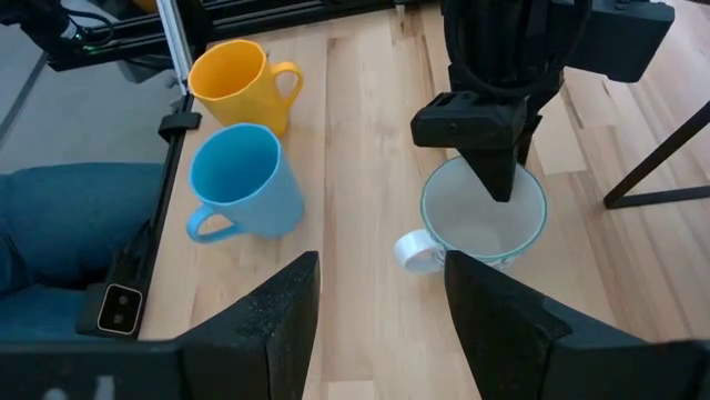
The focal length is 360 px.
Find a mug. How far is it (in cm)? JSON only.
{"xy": [486, 217], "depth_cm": 29.2}
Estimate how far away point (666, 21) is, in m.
0.179
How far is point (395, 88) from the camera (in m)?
0.458
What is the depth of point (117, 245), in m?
0.561
